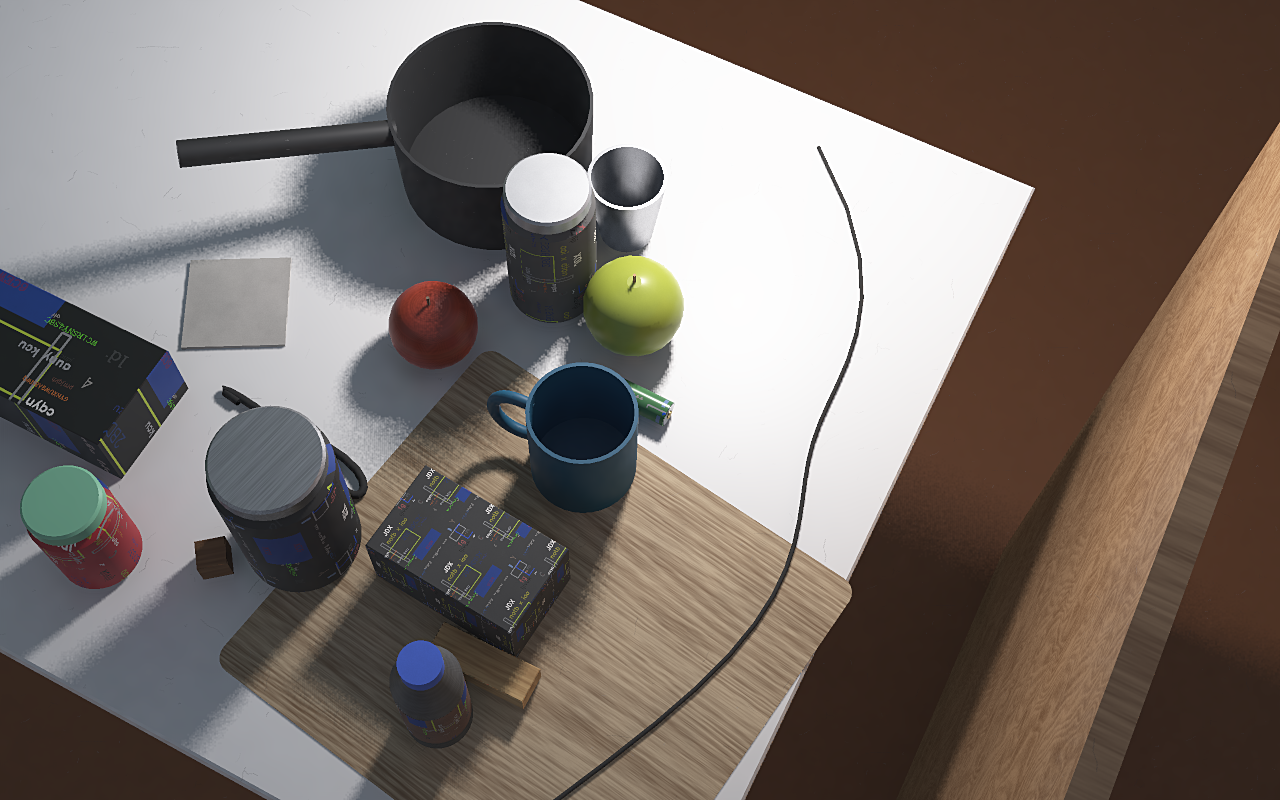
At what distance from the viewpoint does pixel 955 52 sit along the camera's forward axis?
230.9cm

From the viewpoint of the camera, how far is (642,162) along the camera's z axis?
124.5 centimetres

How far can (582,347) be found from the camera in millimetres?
1237

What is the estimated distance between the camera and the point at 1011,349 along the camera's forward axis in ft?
6.802

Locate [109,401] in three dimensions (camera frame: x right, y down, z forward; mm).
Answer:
(-401, 1, 1135)

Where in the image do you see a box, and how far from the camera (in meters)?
(469, 561), 1.083 meters

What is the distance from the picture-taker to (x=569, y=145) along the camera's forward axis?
4.346 feet

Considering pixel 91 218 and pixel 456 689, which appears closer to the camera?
pixel 456 689

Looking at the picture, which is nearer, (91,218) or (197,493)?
(197,493)

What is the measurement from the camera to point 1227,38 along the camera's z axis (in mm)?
2332

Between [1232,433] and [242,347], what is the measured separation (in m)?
0.767

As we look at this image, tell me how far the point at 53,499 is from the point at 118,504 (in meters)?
0.051

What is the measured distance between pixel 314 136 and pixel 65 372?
0.872 ft

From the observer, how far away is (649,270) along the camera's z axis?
1.187 m

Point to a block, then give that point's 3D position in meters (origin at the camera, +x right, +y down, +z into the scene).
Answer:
(213, 557), at (-0.319, 0.118, 1.124)

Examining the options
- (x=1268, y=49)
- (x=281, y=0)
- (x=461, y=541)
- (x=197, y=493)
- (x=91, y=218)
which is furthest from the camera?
(x=1268, y=49)

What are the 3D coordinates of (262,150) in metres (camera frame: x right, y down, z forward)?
(-0.299, -0.198, 1.188)

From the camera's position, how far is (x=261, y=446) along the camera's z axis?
1024 millimetres

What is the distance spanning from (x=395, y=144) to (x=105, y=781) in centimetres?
97.2
